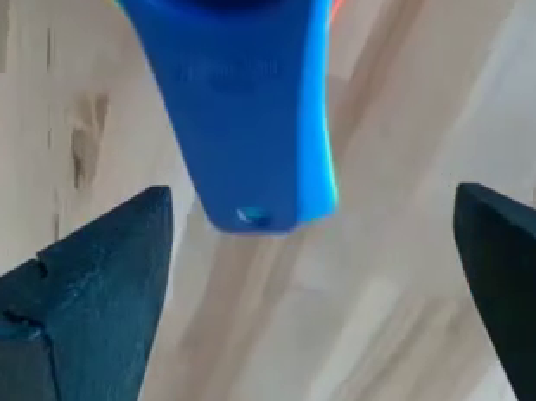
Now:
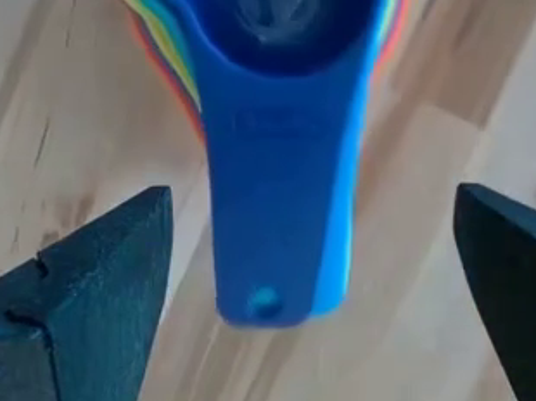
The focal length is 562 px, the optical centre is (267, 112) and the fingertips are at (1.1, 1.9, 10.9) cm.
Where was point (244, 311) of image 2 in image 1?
[234, 223]
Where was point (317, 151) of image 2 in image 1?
[275, 89]
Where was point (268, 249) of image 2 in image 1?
[245, 176]
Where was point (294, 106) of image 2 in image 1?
[244, 49]
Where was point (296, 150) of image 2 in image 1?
[254, 91]
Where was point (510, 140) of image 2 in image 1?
out of view
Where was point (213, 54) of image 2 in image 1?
[146, 2]
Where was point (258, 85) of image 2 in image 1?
[201, 31]
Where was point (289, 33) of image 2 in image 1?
out of view
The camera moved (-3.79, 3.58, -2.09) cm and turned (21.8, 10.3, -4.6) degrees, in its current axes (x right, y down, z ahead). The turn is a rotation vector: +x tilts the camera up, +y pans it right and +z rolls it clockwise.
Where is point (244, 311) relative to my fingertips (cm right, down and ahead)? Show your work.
Match in image 1: (234, 223)
Lens distortion: small
With the camera's turn undone = (234, 223) rotated by (-21.8, -10.3, 4.6) degrees = (94, 477)
Parallax in y = 477 - 311 = 166 px
Pixels from centre = 477 - 112 = 365 px
Depth = (focal length · move down - pixels from centre · move ahead) / parallax = (562 · 3.58 - 365 · (-2.09)) / 166 = (2011.96 - (-762.85)) / 166 = 2774.81 / 166 = 16.7 cm
Right of the camera = (x - centre x) · depth / focal length = (244 - 267) · 16.7 / 562 = -0.7 cm
Down from the camera = (y - centre y) · depth / focal length = (311 - 112) · 16.7 / 562 = 5.9 cm
Offset = (right, down, depth) - fingertips = (-0.7, 5.9, 16.7) - (1.1, 1.9, 10.9) = (-1.8, 4.0, 5.8) cm
Between the fingers? no
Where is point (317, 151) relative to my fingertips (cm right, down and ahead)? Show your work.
Match in image 1: (275, 89)
Lens distortion: small
With the camera's turn undone = (275, 89) rotated by (-21.8, -10.3, 4.6) degrees = (162, 309)
Parallax in y = 309 - 151 = 158 px
Pixels from centre = 309 - 112 = 197 px
Depth = (focal length · move down - pixels from centre · move ahead) / parallax = (562 · 3.58 - 197 · (-2.09)) / 158 = (2011.96 - (-411.73)) / 158 = 2423.69 / 158 = 15.3 cm
Right of the camera = (x - centre x) · depth / focal length = (317 - 267) · 15.3 / 562 = 1.4 cm
Down from the camera = (y - centre y) · depth / focal length = (151 - 112) · 15.3 / 562 = 1.1 cm
Offset = (right, down, depth) - fingertips = (1.4, 1.1, 15.3) - (1.1, 1.9, 10.9) = (0.3, -0.8, 4.4) cm
Between the fingers? no
